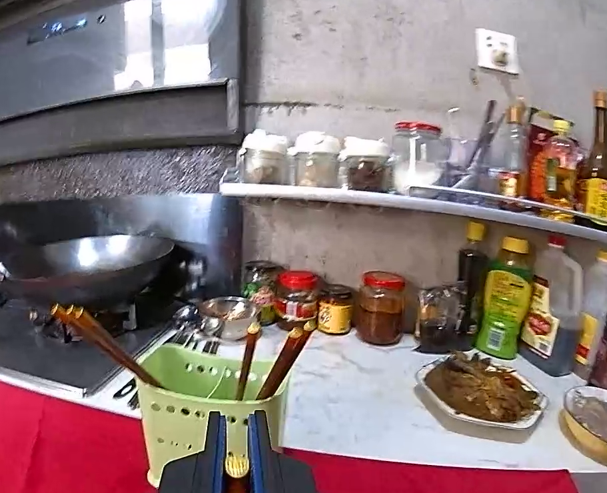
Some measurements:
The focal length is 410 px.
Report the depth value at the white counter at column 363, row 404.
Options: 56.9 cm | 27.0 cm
56.9 cm
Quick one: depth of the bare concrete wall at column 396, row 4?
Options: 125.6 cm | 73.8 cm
73.8 cm
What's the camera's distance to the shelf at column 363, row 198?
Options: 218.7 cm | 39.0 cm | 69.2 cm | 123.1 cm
69.2 cm
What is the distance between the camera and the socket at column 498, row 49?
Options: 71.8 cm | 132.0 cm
71.8 cm
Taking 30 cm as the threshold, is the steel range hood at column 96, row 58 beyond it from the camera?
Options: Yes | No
Yes
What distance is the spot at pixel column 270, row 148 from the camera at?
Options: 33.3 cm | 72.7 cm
72.7 cm
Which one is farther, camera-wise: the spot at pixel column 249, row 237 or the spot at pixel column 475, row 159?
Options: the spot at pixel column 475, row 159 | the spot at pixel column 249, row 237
the spot at pixel column 249, row 237
